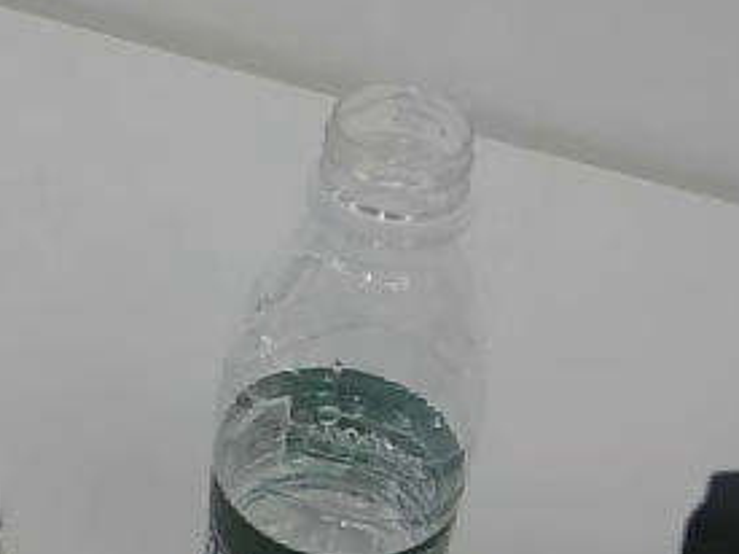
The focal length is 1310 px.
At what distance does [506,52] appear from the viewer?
0.567m

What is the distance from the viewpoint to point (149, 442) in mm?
410

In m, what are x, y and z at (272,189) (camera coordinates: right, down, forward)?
(-0.039, -0.035, 0.522)

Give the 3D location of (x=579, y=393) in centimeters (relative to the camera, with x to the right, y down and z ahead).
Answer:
(7.2, 4.0, 45.6)

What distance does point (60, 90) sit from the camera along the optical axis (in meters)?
0.554

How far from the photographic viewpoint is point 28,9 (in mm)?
620

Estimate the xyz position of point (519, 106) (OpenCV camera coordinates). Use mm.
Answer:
(66, -75, 581)

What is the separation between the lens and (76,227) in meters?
0.486

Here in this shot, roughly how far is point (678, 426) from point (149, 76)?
27.3 cm

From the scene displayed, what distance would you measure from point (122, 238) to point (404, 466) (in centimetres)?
23.4

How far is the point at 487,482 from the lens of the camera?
0.418m

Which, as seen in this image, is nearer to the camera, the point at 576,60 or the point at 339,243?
the point at 339,243

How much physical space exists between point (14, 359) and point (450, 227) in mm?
221

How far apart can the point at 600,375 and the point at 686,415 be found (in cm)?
3.2

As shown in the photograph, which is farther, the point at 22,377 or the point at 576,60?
the point at 576,60

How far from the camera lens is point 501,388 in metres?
0.453

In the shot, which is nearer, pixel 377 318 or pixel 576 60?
pixel 377 318

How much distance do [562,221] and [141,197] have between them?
16.9 cm

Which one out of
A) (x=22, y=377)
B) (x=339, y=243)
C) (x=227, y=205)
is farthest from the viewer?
(x=227, y=205)

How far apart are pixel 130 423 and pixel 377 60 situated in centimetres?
23.7

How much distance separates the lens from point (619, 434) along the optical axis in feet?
1.455

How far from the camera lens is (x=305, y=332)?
0.273 meters

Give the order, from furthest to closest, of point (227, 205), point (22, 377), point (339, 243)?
point (227, 205), point (22, 377), point (339, 243)
